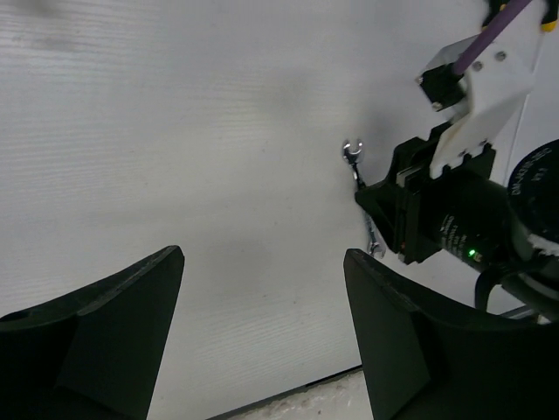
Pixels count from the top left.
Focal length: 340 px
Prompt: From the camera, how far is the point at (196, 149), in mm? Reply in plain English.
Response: The range from the camera to the point at (196, 149) is 274 millimeters.

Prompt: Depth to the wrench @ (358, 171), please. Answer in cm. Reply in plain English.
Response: Measured from the camera, the wrench @ (358, 171) is 34.0 centimeters away.

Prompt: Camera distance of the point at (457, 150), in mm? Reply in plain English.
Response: Seen from the camera, the point at (457, 150) lies at a depth of 212 millimeters.

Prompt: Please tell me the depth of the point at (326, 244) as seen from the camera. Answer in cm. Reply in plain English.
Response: Along the camera's viewing axis, the point at (326, 244) is 34.5 centimeters out.

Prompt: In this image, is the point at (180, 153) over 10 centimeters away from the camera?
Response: yep

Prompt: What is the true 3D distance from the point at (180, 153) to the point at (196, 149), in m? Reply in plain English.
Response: The Euclidean distance from the point at (180, 153) to the point at (196, 149) measures 0.014 meters.

